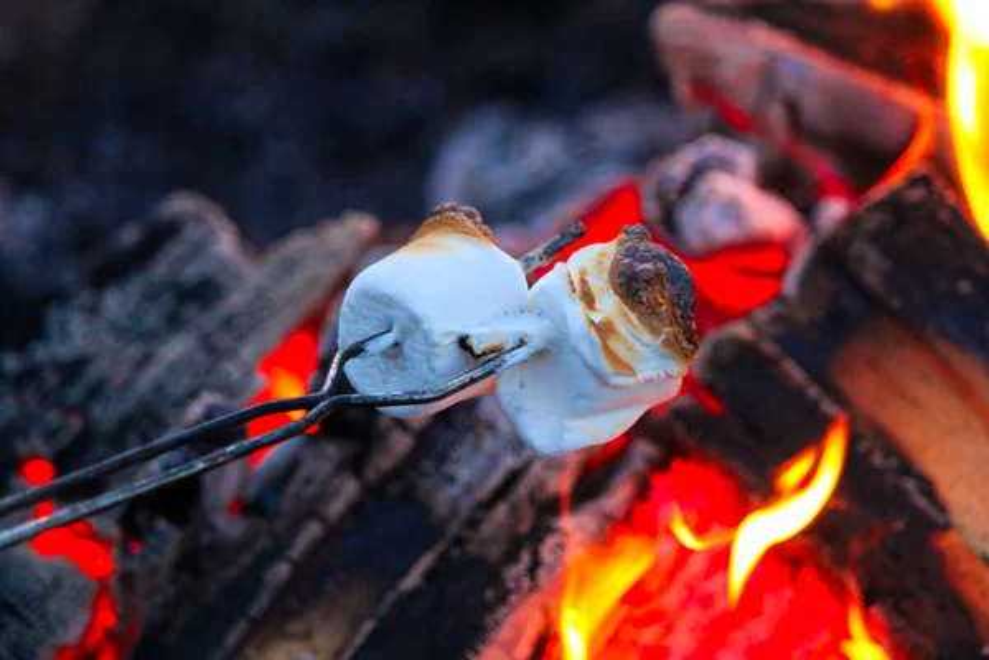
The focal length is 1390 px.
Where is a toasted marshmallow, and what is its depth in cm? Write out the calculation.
Position in the image: (604, 344)
Opposite edges: (534, 447), (665, 249)
Size in the image = √((665 - 534)² + (447 - 249)²) = 237 px
Real size ≈ 4.0 cm
Depth = focal length · real size / size in the image = 1390 · 4.0 / 237 = 23.5 cm
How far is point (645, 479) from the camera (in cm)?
28.9
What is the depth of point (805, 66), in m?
0.34
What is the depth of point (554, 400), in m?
0.24
